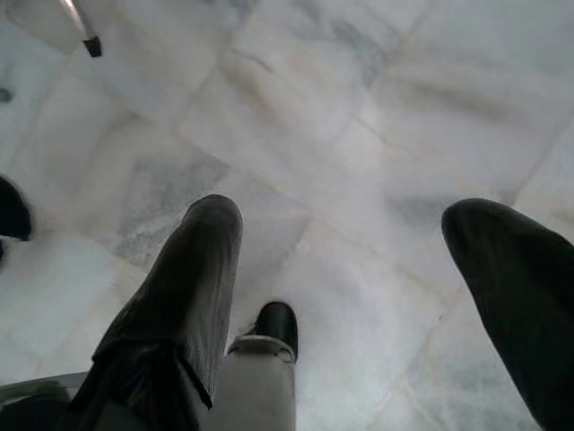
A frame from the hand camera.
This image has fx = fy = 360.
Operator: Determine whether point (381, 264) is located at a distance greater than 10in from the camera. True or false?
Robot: true
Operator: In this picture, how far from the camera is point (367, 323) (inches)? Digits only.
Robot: 23.9
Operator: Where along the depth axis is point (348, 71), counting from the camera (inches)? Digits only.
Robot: 26.2
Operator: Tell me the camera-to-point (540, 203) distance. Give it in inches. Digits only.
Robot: 24.5
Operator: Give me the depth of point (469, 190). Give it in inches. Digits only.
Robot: 24.8
